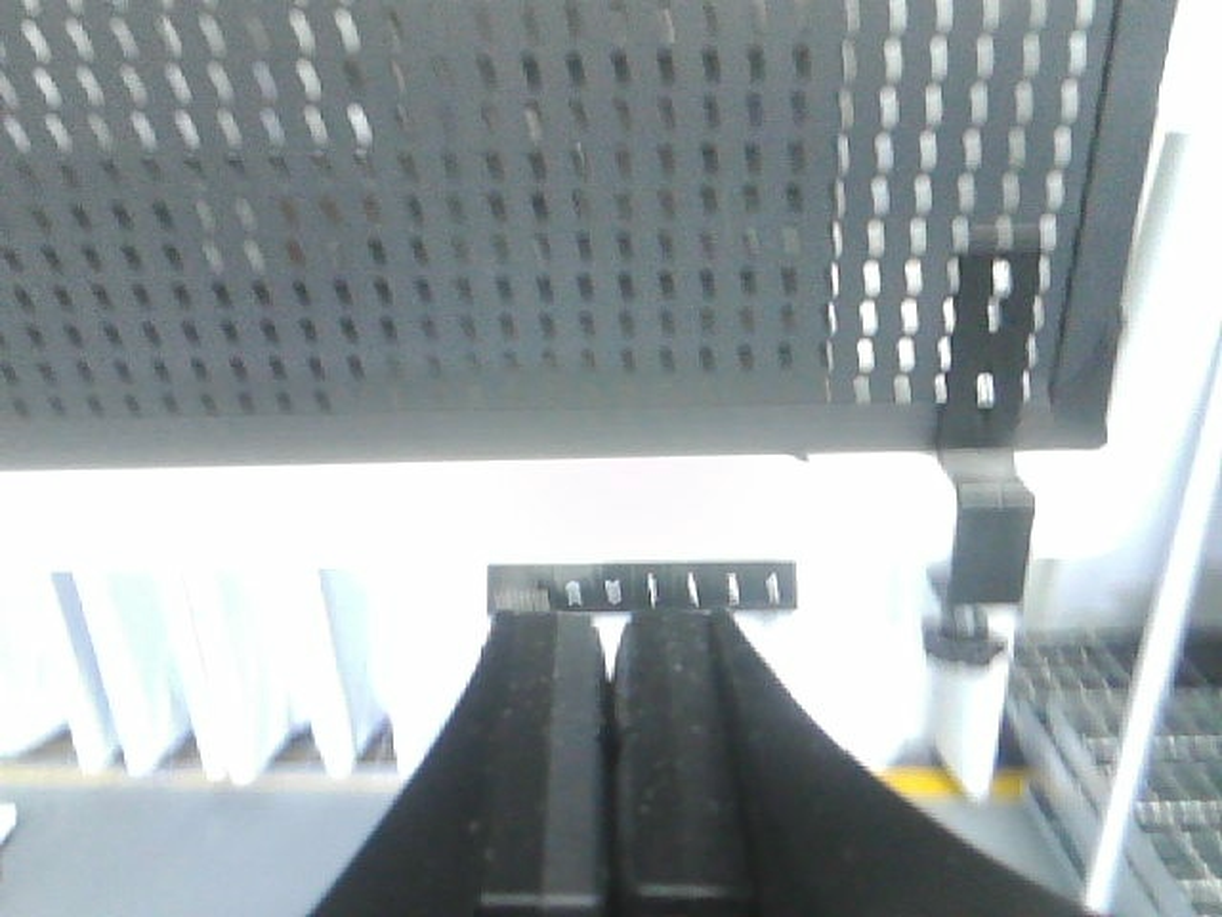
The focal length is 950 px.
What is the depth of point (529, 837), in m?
0.071
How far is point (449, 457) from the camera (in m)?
0.408
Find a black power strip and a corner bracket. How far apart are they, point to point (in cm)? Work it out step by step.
Black power strip: pixel (640, 585), depth ≈ 39.0 cm
Corner bracket: pixel (993, 440), depth ≈ 39.1 cm
Gap in the image plane ≈ 15.7 cm
Depth gap = 39.1 − 39.0 = 0.1 cm
Distance = √(gap in the image plane² + depth gap²) = √(15.7² + 0.1²) = 15.7 cm
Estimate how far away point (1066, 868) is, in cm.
120.4
